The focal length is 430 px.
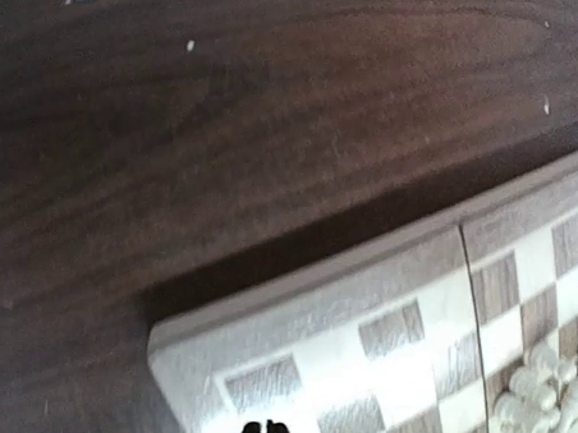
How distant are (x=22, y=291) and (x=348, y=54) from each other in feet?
0.595

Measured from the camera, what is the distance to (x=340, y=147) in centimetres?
19.0

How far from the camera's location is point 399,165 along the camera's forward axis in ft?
0.651

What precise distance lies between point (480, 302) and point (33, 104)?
0.220 metres

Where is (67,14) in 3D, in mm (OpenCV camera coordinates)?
(-93, -87, 153)

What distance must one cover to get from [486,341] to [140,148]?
187 millimetres

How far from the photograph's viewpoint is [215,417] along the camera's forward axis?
0.164 m

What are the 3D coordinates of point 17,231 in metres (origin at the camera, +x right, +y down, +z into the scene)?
(-0.116, 0.006, 0.159)

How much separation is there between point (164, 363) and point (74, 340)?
1.94 inches

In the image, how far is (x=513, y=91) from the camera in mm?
211

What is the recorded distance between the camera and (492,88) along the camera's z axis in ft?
0.681

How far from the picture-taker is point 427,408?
0.192 m

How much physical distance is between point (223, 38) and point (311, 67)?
0.133 ft

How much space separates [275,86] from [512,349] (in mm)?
179

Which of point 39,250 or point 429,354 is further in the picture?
point 429,354

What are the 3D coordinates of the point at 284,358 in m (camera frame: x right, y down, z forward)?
(-0.001, 0.058, 0.169)

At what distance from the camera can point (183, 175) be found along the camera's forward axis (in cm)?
17.5

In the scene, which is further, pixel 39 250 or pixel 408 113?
pixel 408 113

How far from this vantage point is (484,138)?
0.209 m

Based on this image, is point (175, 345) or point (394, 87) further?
point (394, 87)

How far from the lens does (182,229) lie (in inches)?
6.99
